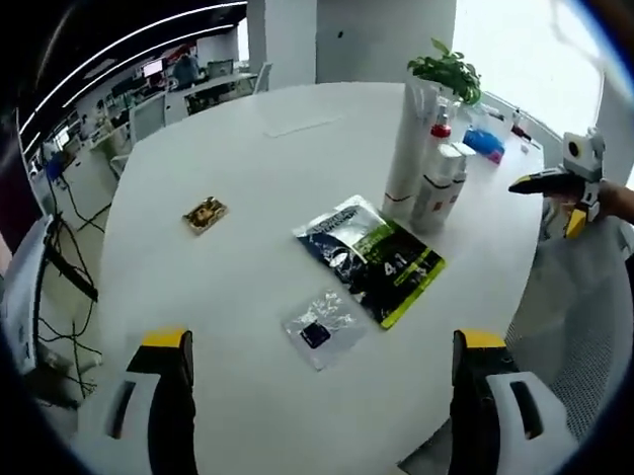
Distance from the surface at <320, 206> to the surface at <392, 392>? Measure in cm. It's about 24.6 centimetres.
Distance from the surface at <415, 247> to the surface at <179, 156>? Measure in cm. It's about 56.8 centimetres.
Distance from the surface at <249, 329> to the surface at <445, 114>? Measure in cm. It's about 32.6 centimetres.
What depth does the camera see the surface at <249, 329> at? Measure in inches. Approximately 7.5 inches.
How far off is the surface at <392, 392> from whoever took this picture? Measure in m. It's roughly 0.147 metres from the lens.
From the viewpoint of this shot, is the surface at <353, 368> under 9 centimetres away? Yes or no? No.
